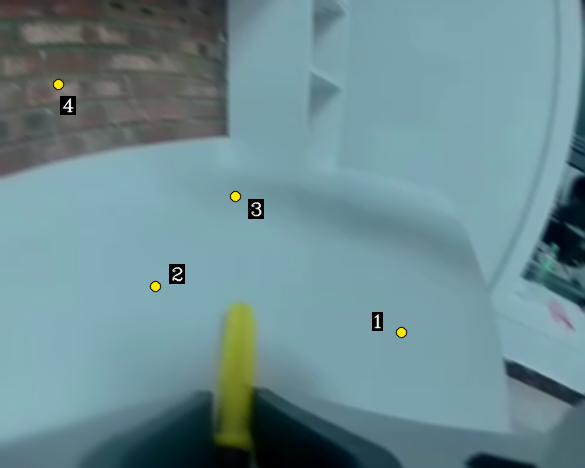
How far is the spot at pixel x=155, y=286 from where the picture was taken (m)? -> Looking through the camera, the spot at pixel x=155, y=286 is about 0.160 m away.
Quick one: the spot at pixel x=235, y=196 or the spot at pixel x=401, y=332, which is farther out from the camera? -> In terms of distance to the camera, between the spot at pixel x=401, y=332 and the spot at pixel x=235, y=196 the larger belongs to the spot at pixel x=235, y=196.
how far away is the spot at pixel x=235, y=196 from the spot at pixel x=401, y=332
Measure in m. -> The direct distance between the spot at pixel x=401, y=332 and the spot at pixel x=235, y=196 works out to 0.315 m.
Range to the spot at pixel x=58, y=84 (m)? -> The distance from the camera to the spot at pixel x=58, y=84 is 0.300 m.
